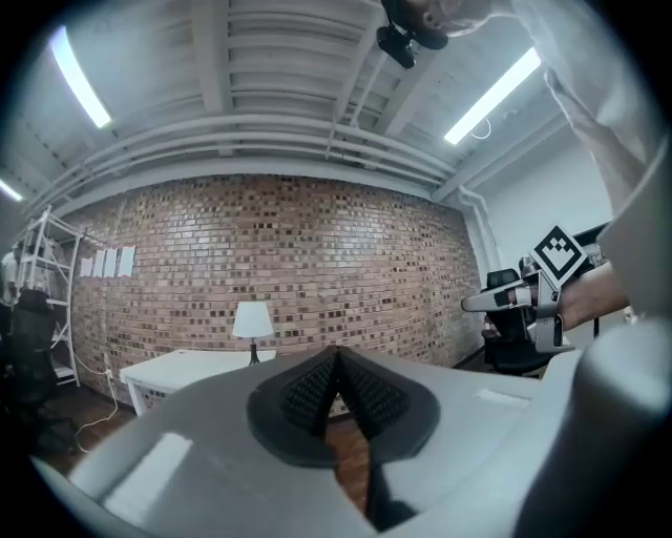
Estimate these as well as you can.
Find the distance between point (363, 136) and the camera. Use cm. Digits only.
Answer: 126.5
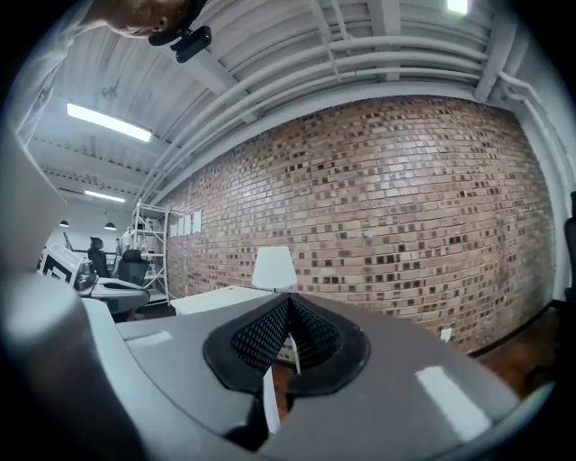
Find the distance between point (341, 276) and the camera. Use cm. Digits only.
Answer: 85.4
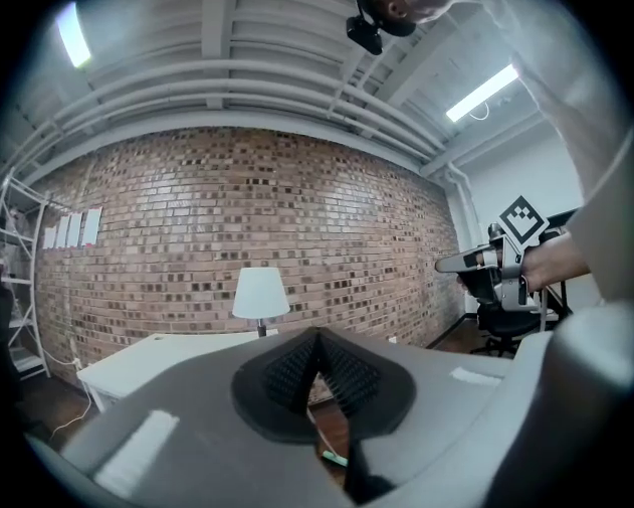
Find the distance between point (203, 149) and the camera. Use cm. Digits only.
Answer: 88.3
